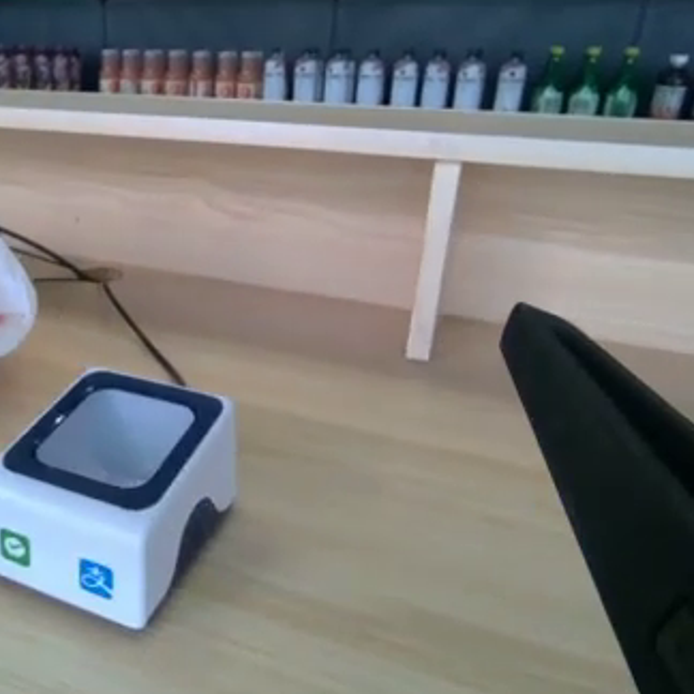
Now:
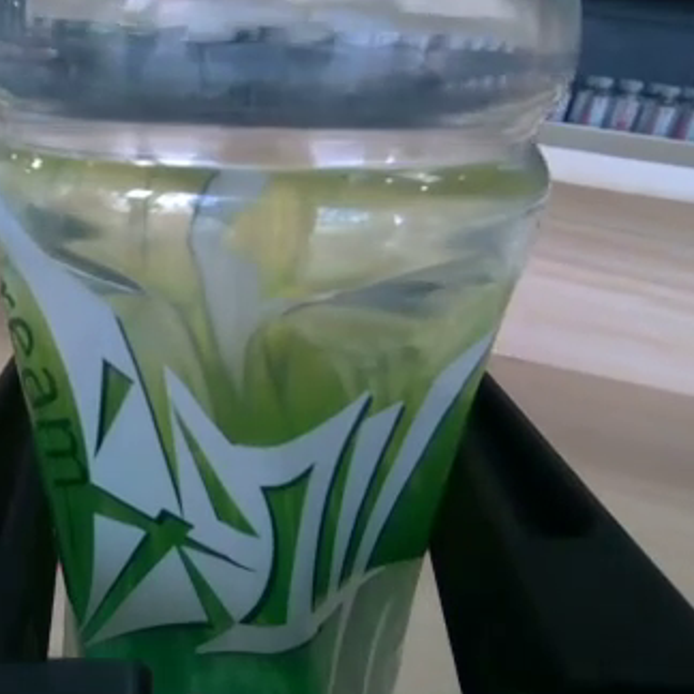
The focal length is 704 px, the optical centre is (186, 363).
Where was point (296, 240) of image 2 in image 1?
out of view
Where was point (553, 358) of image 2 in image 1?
out of view
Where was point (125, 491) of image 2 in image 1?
out of view
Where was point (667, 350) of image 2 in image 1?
out of view
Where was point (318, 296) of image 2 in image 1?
out of view
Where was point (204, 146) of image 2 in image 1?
out of view
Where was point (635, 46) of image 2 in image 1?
out of view
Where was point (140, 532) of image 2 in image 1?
out of view
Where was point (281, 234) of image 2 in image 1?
out of view
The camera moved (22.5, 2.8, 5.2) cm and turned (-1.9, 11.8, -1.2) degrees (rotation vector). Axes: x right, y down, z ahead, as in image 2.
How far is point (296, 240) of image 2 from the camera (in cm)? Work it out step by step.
Match in image 1: out of view, so can't triangulate
Depth by eye ~ 6.9 cm
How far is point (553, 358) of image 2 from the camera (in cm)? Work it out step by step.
Match in image 1: out of view, so can't triangulate
Depth by eye ~ 52.3 cm
